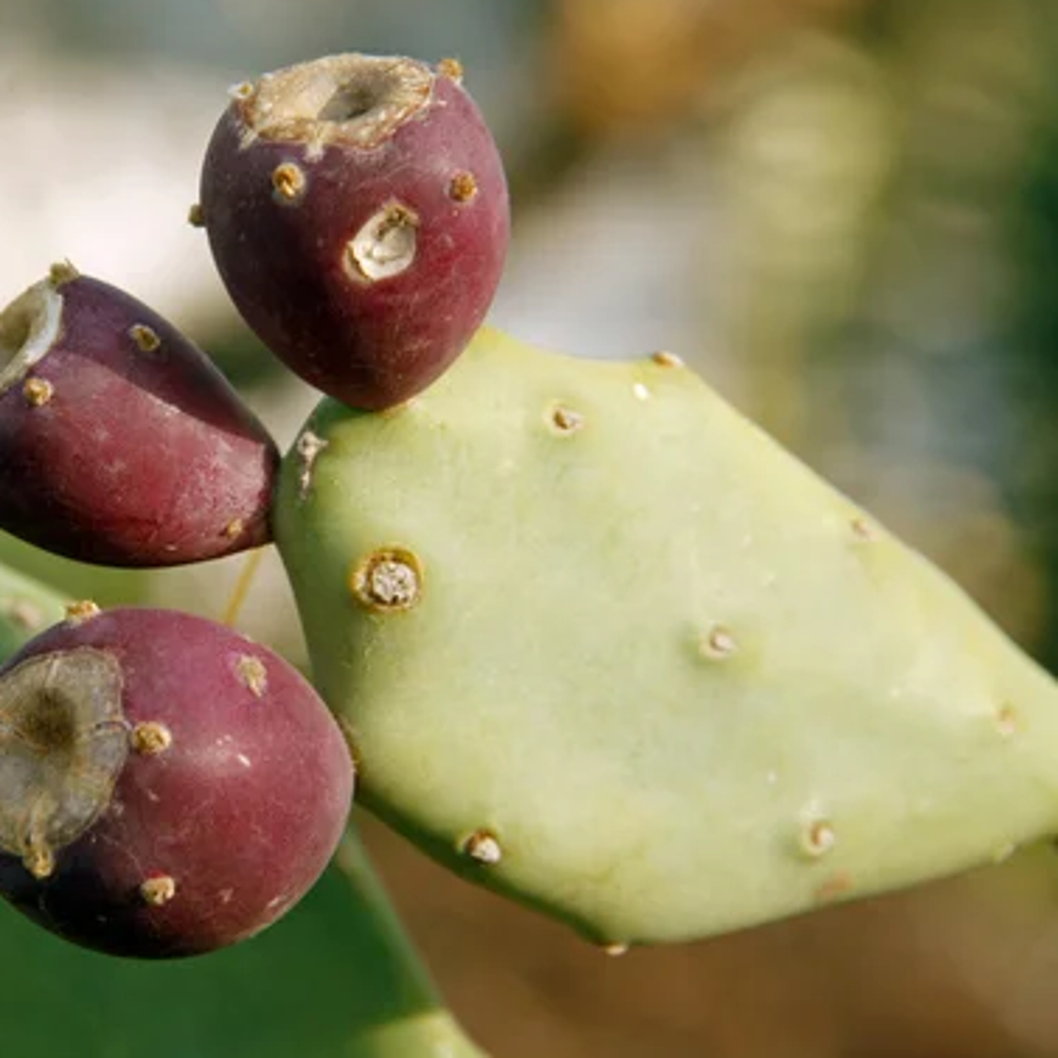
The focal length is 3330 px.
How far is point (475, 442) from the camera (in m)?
0.437
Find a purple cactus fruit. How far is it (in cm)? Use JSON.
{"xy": [152, 784], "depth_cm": 36.1}
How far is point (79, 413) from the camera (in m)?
0.398
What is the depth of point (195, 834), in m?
0.365
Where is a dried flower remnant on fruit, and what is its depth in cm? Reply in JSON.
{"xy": [43, 753], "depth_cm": 37.1}
